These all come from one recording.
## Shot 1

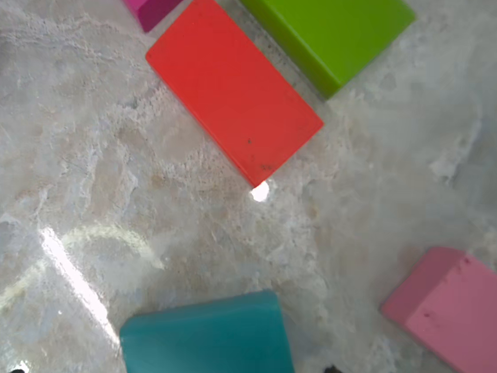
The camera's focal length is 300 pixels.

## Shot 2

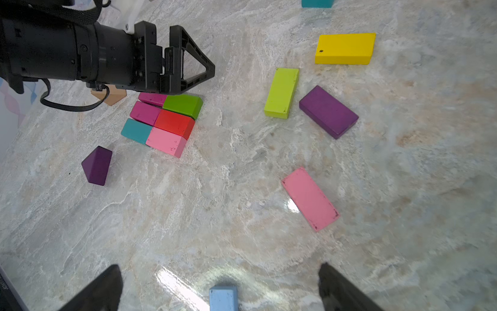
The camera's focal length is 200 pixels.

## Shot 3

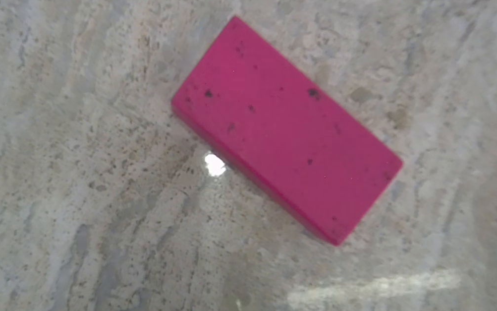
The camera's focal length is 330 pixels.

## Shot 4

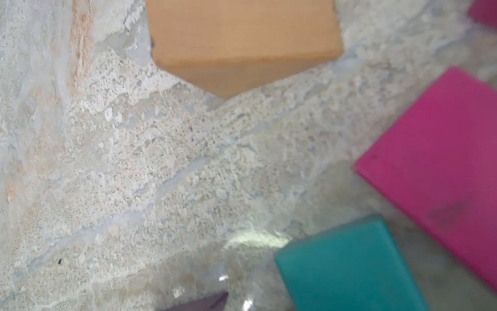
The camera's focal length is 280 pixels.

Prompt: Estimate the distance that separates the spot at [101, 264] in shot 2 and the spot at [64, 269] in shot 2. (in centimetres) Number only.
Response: 7.8

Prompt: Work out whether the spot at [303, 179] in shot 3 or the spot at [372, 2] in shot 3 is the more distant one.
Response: spot at [372, 2] in shot 3

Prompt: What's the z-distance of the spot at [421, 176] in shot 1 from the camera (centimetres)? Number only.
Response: 12.7

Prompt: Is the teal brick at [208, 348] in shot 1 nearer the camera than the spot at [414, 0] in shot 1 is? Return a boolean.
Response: True

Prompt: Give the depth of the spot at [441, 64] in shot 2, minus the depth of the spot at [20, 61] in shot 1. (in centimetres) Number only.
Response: 13.0

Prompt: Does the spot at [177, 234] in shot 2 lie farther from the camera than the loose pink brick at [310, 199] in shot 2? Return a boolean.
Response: True

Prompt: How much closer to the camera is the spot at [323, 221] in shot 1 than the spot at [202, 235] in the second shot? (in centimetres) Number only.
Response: 12.5

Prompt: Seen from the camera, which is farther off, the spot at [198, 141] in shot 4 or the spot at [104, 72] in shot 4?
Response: spot at [104, 72] in shot 4

